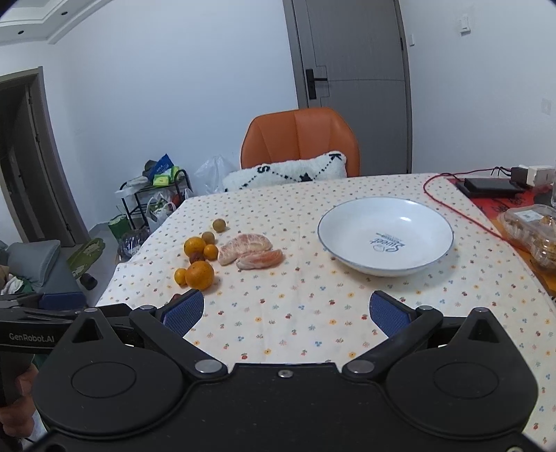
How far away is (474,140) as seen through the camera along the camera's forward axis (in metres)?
1.009

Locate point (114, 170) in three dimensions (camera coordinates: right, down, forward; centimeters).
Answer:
(-169.9, -58.2, 211.1)

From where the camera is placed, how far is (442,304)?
26.8 cm

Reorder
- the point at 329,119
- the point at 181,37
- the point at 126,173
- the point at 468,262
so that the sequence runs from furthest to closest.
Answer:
the point at 126,173 → the point at 181,37 → the point at 329,119 → the point at 468,262

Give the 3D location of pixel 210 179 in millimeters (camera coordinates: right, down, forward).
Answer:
(-566, -366, 1856)

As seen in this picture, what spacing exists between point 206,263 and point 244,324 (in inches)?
4.39

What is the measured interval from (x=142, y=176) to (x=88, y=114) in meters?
0.970

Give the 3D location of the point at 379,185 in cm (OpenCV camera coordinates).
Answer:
(23.0, -10.7, 60.2)

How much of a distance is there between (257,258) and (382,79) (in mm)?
1900

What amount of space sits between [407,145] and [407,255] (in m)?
1.882

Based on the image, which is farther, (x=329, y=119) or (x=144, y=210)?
(x=144, y=210)

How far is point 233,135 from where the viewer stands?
6.394ft

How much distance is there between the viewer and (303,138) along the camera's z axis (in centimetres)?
105.6

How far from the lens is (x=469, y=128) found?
1.033 metres

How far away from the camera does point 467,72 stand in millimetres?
885

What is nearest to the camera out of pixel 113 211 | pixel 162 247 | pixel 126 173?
pixel 162 247

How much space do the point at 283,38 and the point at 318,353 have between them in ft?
6.608

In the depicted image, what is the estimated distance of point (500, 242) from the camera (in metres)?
0.334

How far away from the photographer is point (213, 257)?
420 millimetres

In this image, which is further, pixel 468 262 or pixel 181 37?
pixel 181 37

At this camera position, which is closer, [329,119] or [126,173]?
[329,119]

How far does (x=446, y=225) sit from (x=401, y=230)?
8.3cm

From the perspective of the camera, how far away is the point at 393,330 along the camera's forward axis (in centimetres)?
10.0
